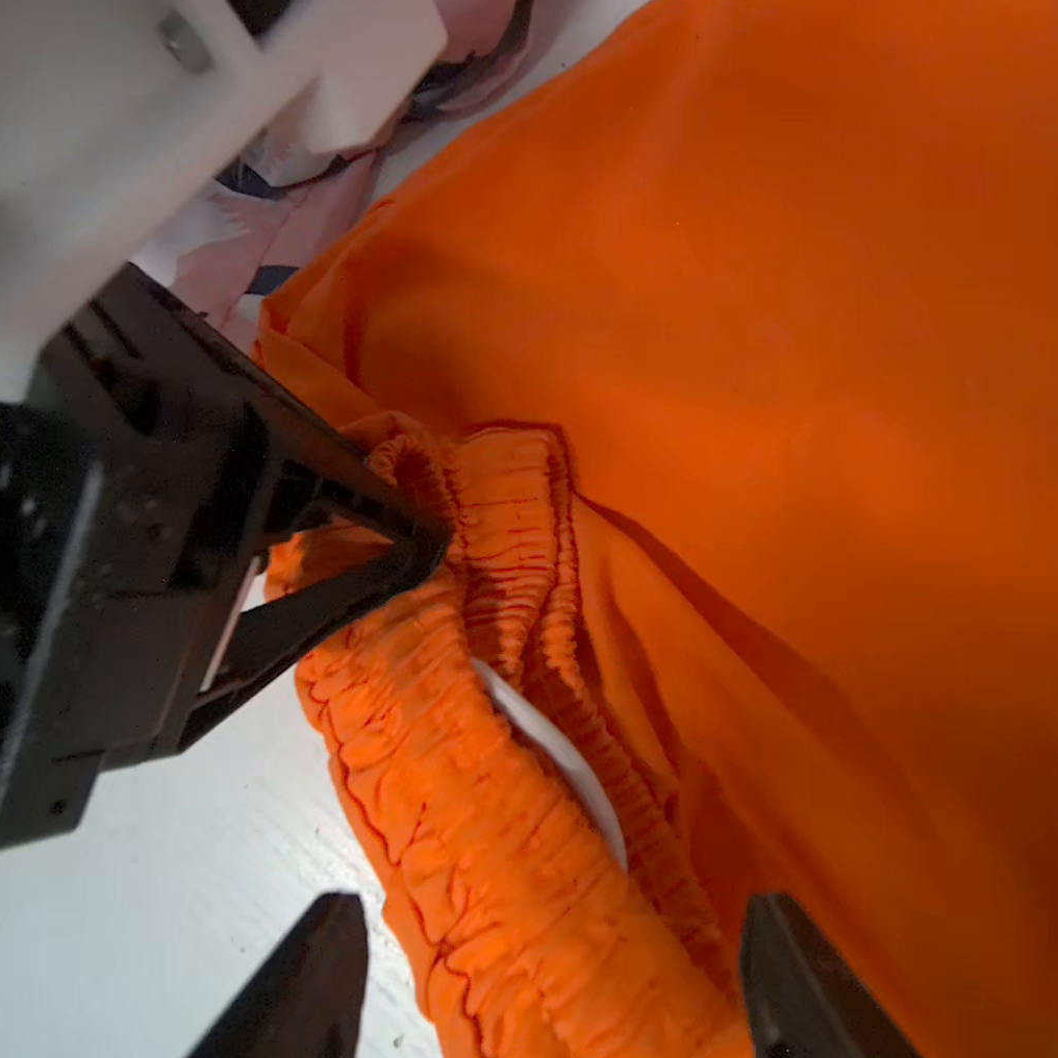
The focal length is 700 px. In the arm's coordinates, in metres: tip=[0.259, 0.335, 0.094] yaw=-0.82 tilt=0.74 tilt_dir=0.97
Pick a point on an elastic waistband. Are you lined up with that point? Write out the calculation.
Elastic waistband: at (520, 774)
Where the gripper would land if lowered straight down: (598, 863)
Offset right in the image ≈ -0.017 m
Offset up in the image ≈ 0.016 m
Image right, in the arm's axes = (cos(yaw), sin(yaw)) = (cos(-0.82), sin(-0.82)) = (0.682, -0.731)
Image up, in the arm's axes = (-sin(yaw), cos(yaw)) = (0.731, 0.682)
Move = offset right * image right + offset up * image up = -0.017 * (0.682, -0.731) + 0.016 * (0.731, 0.682) = (0.000, 0.023) m
Target = tip + move = (0.259, 0.335) + (0.000, 0.023) = (0.259, 0.358) m
Length of the move = sqrt(0.000^2 + 0.023^2) = 0.023 m
Lined up (within 0.02 m)? 0.023 >= 0.02, so no
